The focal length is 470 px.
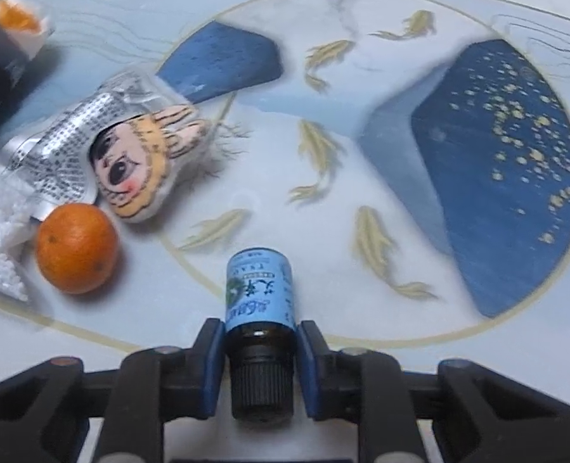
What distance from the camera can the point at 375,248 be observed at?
20.1 cm

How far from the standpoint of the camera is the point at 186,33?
0.912 feet

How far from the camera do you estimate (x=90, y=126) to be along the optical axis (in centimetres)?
21.8

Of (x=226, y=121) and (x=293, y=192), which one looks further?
(x=226, y=121)

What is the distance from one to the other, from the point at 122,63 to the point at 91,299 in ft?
0.506

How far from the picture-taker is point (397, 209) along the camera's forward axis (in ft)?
0.690

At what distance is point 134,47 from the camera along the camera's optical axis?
0.274m

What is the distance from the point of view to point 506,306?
0.186 m

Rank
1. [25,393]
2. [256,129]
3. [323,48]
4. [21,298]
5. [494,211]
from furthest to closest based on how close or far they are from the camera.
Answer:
[323,48], [256,129], [494,211], [21,298], [25,393]

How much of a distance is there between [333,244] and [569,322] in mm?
114

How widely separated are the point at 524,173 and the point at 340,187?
3.87 inches

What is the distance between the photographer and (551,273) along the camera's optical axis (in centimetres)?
19.3

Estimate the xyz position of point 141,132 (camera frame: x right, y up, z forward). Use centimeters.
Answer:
(-6.2, 4.3, 19.7)

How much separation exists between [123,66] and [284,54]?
0.098 m

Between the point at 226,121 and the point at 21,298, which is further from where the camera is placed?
the point at 226,121

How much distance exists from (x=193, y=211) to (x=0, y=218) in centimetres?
8.8

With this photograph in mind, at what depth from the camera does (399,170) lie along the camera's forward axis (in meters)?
0.221

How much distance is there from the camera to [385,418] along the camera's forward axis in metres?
0.071

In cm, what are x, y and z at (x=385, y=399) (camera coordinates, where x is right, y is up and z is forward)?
(1.8, -3.0, 7.9)

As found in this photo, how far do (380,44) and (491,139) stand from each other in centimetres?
9.0

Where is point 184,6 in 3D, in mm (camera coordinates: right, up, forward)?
(-68, 155, 295)

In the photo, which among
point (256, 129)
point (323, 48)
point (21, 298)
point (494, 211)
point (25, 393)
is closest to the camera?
point (25, 393)
